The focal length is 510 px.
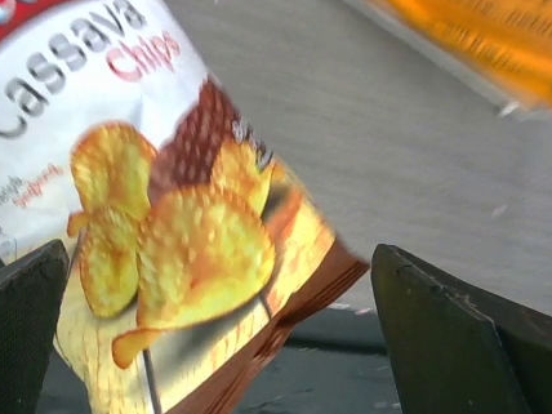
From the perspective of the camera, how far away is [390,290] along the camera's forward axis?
0.139m

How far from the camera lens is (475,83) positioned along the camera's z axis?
40.0 centimetres

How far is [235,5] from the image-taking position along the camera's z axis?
1.003 ft

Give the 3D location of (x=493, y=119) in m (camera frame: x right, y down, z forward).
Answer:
(0.171, -0.070, 0.414)

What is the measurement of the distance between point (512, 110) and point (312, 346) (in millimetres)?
249

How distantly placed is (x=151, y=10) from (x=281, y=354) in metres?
0.235

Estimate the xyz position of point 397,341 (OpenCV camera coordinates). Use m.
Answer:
(0.031, 0.035, 0.134)

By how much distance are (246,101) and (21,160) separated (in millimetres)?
158

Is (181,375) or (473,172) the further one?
(473,172)

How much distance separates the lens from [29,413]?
11.8 centimetres

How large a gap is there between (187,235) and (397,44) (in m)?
0.243

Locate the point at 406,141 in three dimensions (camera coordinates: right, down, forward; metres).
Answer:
(0.094, -0.048, 0.375)

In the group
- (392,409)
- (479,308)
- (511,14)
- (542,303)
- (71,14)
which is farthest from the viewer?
(542,303)

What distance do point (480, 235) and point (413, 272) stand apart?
0.320 m

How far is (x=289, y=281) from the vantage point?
0.765ft

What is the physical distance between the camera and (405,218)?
1.249 feet

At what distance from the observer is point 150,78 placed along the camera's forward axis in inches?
7.64

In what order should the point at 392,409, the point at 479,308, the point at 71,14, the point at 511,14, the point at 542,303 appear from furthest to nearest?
the point at 542,303 → the point at 392,409 → the point at 511,14 → the point at 71,14 → the point at 479,308

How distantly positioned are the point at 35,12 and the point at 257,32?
16.0cm

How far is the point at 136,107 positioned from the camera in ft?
0.618

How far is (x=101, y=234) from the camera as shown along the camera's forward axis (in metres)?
0.201

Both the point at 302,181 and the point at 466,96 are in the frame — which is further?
the point at 466,96

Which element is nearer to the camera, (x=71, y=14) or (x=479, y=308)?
(x=479, y=308)
